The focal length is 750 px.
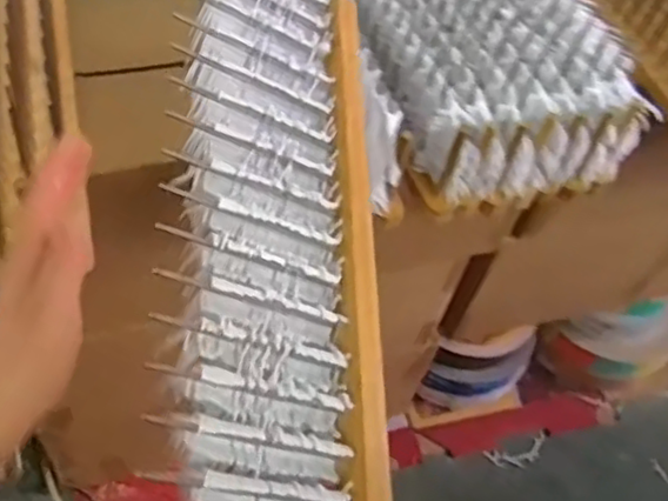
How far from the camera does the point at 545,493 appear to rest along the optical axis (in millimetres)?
1518

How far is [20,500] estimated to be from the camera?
127.9 centimetres

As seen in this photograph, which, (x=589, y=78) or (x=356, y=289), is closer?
(x=356, y=289)

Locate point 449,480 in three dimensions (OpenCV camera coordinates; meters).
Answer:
(0.228, 0.465, 1.530)

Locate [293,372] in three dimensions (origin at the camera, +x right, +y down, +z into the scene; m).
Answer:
(-0.026, 0.075, 0.459)

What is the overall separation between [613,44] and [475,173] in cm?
18.2

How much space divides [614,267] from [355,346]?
1.068m

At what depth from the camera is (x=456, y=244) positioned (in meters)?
1.137

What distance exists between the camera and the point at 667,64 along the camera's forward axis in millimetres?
971

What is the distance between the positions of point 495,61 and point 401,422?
0.992 metres

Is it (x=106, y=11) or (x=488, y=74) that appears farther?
(x=106, y=11)

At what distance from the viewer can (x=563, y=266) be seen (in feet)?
4.606

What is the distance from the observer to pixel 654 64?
0.981m

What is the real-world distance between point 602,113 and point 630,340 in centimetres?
103.4

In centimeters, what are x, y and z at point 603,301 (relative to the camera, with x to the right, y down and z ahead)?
(50.7, 10.0, 149.0)

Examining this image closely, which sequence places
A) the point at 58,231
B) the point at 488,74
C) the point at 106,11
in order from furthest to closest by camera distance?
the point at 106,11 > the point at 488,74 > the point at 58,231

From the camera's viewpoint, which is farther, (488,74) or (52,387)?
(488,74)

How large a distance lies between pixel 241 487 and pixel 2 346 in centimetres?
14.3

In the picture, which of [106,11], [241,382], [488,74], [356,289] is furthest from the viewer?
[106,11]

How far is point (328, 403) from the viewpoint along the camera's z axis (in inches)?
17.29

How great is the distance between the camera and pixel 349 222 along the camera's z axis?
506 mm

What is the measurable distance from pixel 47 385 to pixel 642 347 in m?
1.507

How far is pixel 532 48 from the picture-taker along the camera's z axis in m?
0.764
